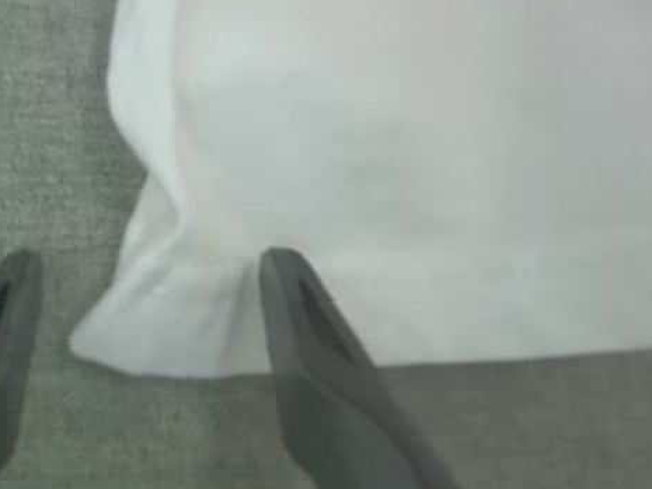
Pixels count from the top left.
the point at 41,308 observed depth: 0.088 m
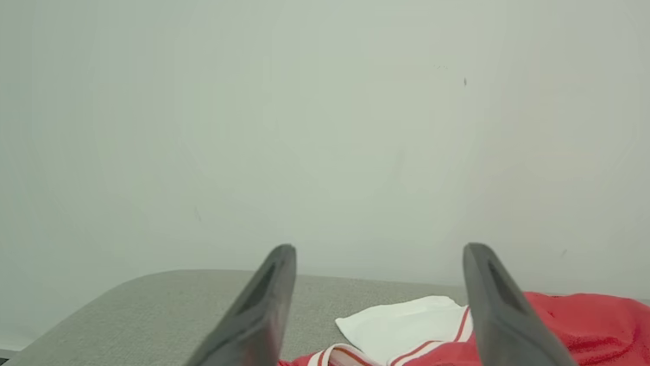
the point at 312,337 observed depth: 0.381 m
